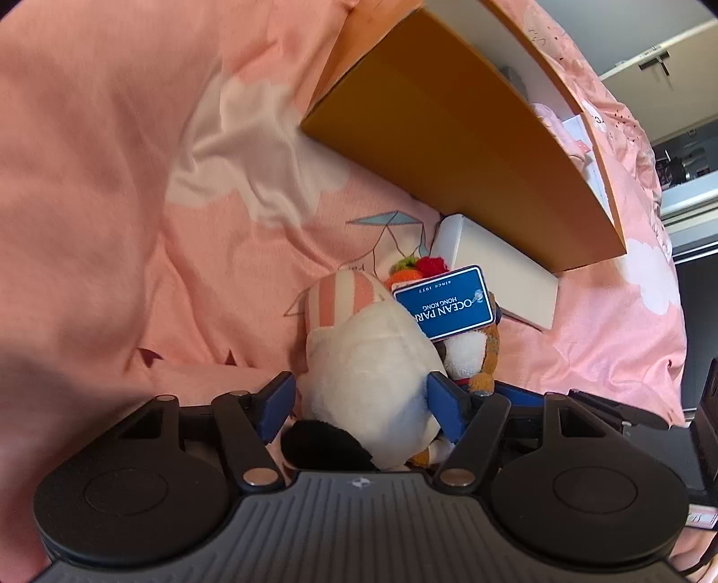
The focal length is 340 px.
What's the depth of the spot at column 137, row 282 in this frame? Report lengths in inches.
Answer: 4.2 inches.
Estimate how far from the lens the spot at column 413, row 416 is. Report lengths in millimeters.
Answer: 130 millimeters.
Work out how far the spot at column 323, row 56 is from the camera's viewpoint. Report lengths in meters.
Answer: 0.216 meters.
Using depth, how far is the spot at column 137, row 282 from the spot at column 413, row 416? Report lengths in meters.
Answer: 0.121 meters.
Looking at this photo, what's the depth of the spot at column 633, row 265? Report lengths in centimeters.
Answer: 33.7 centimeters.
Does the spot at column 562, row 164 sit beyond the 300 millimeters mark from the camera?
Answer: No.
